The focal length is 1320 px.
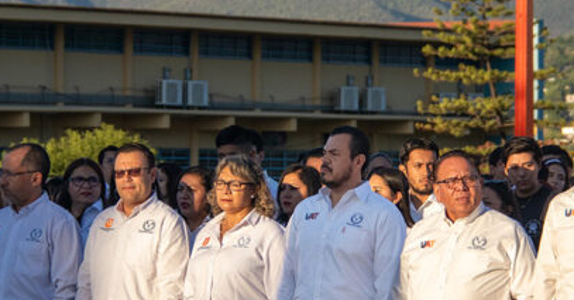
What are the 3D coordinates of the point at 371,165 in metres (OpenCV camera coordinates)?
(0.62, 0.11, 9.62)

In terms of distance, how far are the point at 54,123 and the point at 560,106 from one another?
16684mm

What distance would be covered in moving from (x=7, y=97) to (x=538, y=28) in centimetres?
1817

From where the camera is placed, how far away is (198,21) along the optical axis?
4418cm

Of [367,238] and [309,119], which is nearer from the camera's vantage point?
[367,238]

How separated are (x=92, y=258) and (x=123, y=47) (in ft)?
122

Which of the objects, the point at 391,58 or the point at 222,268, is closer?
the point at 222,268

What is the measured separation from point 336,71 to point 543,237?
40.7 metres

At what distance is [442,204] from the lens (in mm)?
7081

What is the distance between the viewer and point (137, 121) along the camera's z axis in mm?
44356

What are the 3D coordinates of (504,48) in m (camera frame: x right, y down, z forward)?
(7.30, -3.41, 44.23)

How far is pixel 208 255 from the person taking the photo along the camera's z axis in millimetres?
7381

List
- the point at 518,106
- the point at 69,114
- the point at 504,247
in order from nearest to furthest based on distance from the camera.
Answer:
1. the point at 504,247
2. the point at 518,106
3. the point at 69,114

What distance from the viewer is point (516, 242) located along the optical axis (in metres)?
6.77

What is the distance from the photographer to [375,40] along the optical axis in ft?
156

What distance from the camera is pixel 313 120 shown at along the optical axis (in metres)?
46.6

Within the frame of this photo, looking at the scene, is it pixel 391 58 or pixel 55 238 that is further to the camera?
pixel 391 58

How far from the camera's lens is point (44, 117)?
1715 inches

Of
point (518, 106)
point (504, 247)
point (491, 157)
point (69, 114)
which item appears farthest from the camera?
point (69, 114)

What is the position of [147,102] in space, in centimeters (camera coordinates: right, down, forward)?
(-466, -160, 4445)

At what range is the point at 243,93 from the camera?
46.0m

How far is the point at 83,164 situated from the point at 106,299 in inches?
84.3

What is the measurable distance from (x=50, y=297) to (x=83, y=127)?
36.4m
